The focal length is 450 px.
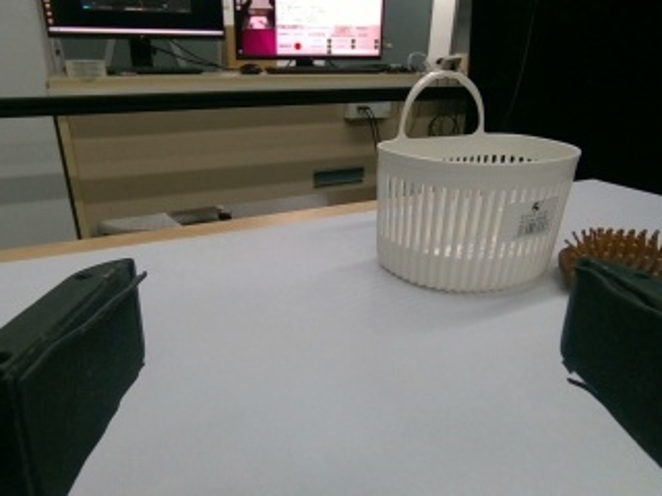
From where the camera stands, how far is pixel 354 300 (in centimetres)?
33.5

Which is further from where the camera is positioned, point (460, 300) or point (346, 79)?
point (346, 79)

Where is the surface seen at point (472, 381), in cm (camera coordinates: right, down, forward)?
(7.8, 7.4, 25.2)

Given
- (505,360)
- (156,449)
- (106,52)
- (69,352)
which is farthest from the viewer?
(106,52)

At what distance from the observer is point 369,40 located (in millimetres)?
1863

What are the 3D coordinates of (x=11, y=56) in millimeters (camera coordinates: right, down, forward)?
(-820, -491, 1092)

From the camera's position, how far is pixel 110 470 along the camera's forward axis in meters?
0.187

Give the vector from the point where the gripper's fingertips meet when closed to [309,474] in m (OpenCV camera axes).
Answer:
(-0.012, 0.089, 0.077)

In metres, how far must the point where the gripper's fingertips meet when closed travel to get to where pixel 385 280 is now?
0.257

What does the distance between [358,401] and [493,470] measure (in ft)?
0.226

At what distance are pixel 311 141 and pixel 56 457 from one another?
157.7cm

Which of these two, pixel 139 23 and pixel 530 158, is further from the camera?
pixel 139 23

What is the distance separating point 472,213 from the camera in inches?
12.54

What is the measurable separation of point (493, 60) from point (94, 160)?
1269 millimetres

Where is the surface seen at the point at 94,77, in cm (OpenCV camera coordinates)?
(-66.6, -48.0, 121.4)

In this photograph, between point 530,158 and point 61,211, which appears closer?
point 530,158

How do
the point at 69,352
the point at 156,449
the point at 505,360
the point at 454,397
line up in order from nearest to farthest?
the point at 69,352
the point at 156,449
the point at 454,397
the point at 505,360

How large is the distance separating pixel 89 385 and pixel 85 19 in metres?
1.804

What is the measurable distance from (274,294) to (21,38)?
1.204 meters

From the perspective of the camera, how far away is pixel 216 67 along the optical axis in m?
1.842

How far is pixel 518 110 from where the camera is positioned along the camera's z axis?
1480 millimetres

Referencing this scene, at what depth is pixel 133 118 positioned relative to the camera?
4.222 feet

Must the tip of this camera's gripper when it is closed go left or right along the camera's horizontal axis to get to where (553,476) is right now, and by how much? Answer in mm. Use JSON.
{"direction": "right", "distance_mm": 92}

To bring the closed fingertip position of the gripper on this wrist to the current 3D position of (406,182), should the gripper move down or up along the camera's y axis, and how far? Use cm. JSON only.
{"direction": "up", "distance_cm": 5.4}

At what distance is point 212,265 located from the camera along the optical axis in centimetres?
38.4

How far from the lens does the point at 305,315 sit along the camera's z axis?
31.4 centimetres

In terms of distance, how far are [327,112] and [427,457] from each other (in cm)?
147.1
